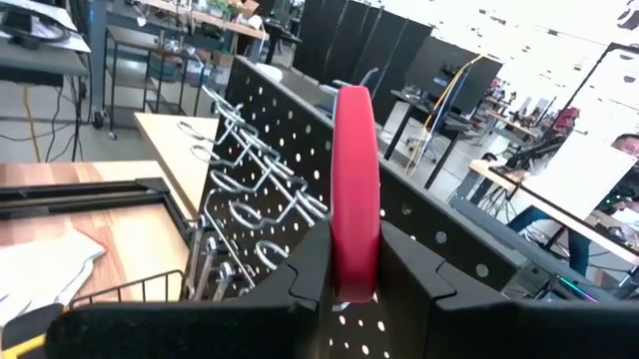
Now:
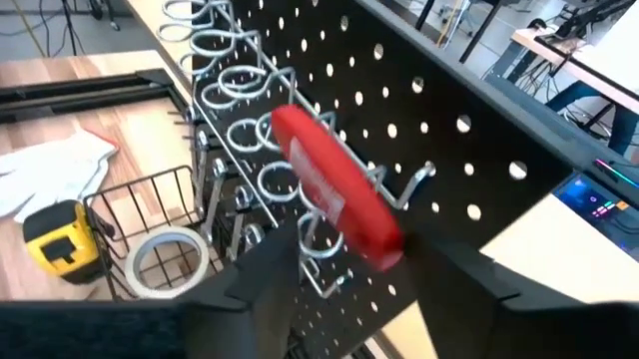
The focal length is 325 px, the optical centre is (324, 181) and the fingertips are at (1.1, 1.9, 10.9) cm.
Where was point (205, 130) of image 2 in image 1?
[214, 236]
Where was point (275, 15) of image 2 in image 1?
[292, 151]
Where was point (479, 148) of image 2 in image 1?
[453, 253]
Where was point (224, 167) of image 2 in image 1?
[231, 270]
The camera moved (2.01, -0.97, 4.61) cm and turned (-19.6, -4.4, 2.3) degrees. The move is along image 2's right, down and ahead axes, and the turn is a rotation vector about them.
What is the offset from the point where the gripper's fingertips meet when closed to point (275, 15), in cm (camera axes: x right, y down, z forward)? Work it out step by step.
In image 1: (292, 151)
Lens distortion: small
Corrected for the turn = (292, 151) rotated by (19.6, 4.4, -2.3) degrees = (312, 32)
Parallax in x = 312 - 275 = 37 px
Pixels from centre = 312 - 324 = -12 px
Depth = (focal length · move right - pixels from centre · move ahead) / parallax = (325 · 2.01 - (-12) · 4.61) / 37 = (653.25 - (-55.32)) / 37 = 708.57 / 37 = 19.2 cm
Right of the camera = (x - centre x) · depth / focal length = (275 - 324) · 19.2 / 325 = -2.9 cm
Down from the camera = (y - centre y) · depth / focal length = (15 - 181) · 19.2 / 325 = -9.8 cm
From the fingertips = (right, down, depth) - fingertips = (-2.9, -9.8, 19.2) - (1.1, 1.9, 10.9) = (-4.0, -11.7, 8.3) cm
Is that point where the fingertips would close? no
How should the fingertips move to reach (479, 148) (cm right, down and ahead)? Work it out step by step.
In image 1: (453, 253)
Lens distortion: small, but the shift is too small to rely on once the turn is undone
Estimated depth ≈ 12.4 cm
Right of the camera = (x - centre x) · depth / focal length = (479 - 324) · 12.4 / 325 = 5.9 cm
Down from the camera = (y - centre y) · depth / focal length = (148 - 181) · 12.4 / 325 = -1.3 cm
From the fingertips = (right, down, depth) - fingertips = (5.9, -1.3, 12.4) - (1.1, 1.9, 10.9) = (4.8, -3.2, 1.5) cm
Is that point where the fingertips would close? no
